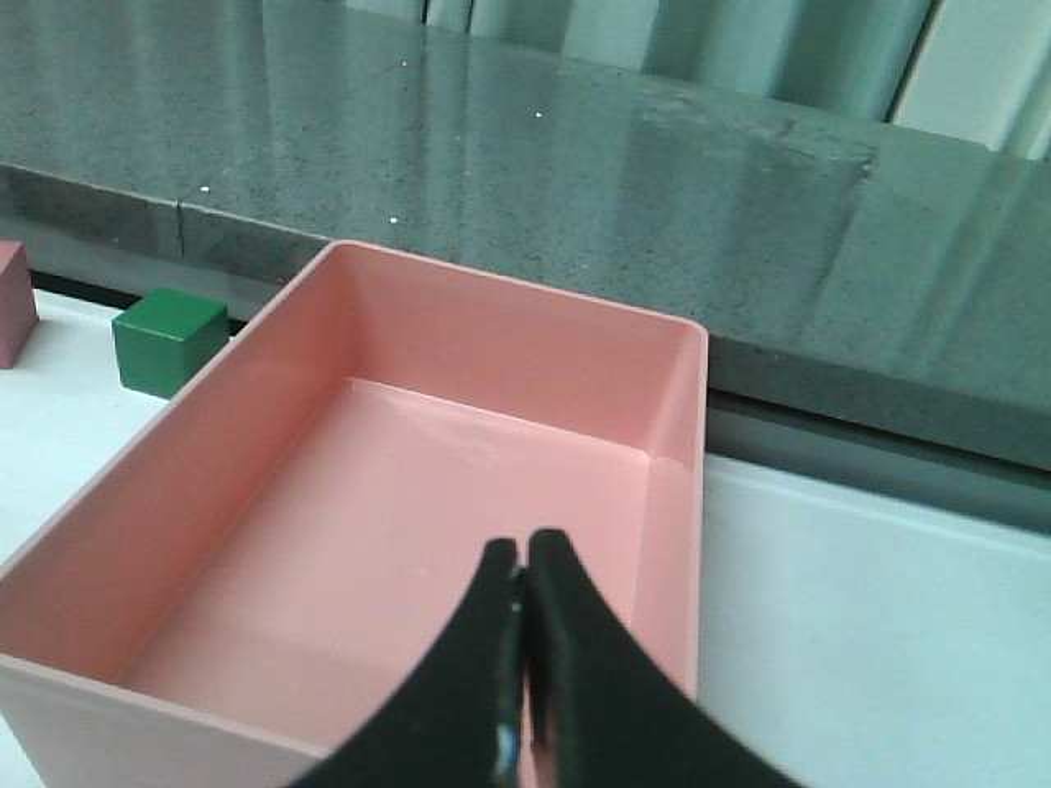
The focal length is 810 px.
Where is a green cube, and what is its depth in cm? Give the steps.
Pixel: (166, 337)
Endpoints: (119, 380), (203, 297)
Size in pixels = √((203 − 119)² + (380 − 297)²) = 118 px
True size ≈ 7.4 cm
Distance from the camera = focal length × true size / size in pixels = 810 × 7.4 / 118 = 50.8 cm
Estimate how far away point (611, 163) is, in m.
0.741
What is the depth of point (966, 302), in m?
0.612
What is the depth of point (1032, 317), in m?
0.609
